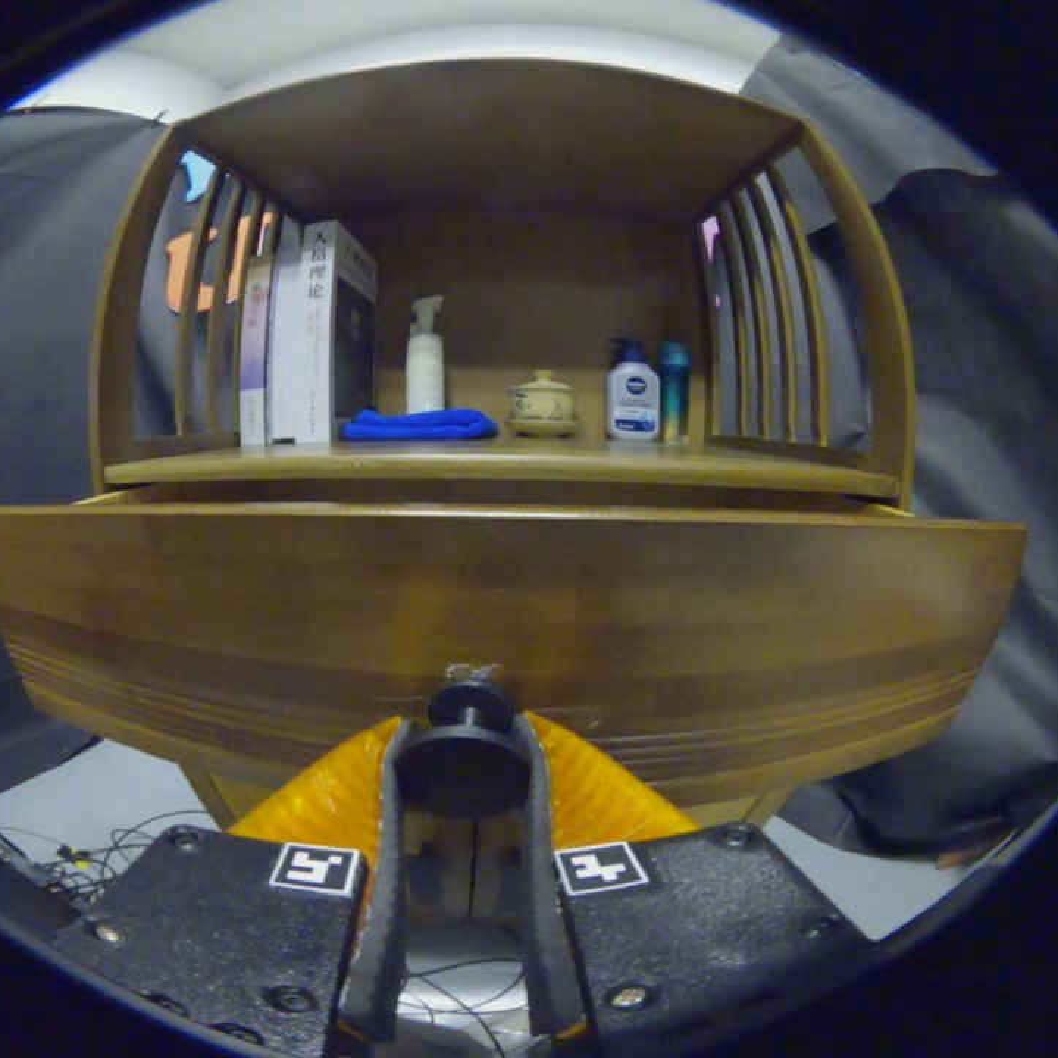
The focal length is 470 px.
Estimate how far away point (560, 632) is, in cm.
13.3
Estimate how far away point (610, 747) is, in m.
0.144
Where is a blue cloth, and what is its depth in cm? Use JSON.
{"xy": [453, 423], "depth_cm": 43.0}
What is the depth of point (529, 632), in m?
0.134
